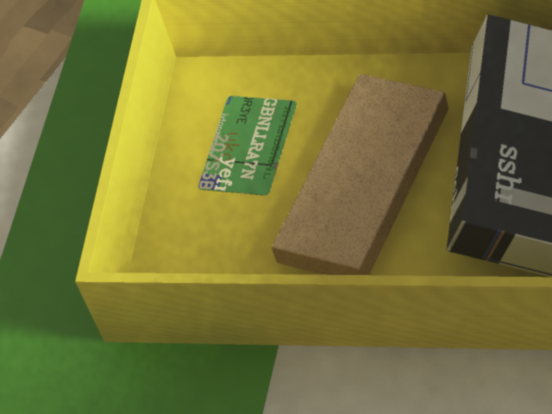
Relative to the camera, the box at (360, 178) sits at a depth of 1.56 meters.
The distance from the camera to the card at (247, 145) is 1.63 meters.
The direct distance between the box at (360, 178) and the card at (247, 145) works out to 0.10 meters.
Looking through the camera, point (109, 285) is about 1.49 meters away.
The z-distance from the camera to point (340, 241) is 1.54 meters.
